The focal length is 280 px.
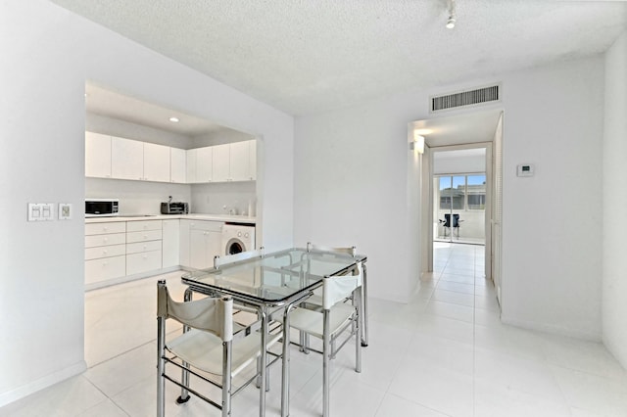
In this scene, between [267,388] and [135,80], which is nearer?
[267,388]

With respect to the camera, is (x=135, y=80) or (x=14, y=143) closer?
(x=14, y=143)

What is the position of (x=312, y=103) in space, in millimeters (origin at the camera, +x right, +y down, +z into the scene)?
(-19, -1368, 3586)

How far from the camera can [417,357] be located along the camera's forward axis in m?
2.15

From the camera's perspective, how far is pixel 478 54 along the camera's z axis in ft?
7.83

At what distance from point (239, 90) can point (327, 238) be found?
220cm

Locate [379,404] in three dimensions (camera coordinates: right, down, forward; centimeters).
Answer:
(39, 117, 164)

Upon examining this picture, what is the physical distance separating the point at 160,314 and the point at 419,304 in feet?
9.25

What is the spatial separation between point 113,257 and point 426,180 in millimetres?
4880

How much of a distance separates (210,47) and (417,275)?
11.9ft

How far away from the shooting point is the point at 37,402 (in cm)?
163

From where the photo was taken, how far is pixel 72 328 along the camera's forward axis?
1.92m

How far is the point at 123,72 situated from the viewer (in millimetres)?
2170

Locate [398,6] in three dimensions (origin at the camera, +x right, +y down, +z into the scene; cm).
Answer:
(55, -132, 181)

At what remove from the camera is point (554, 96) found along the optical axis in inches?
100

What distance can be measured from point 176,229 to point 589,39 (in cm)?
534

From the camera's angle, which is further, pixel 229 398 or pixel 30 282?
pixel 30 282

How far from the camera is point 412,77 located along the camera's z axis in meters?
2.87

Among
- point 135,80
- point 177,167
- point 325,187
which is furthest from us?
point 177,167

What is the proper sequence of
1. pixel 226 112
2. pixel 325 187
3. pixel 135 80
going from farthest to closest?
pixel 325 187, pixel 226 112, pixel 135 80

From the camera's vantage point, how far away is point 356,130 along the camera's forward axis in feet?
12.0

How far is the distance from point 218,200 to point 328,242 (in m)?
2.49

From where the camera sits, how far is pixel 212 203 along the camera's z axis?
531 cm
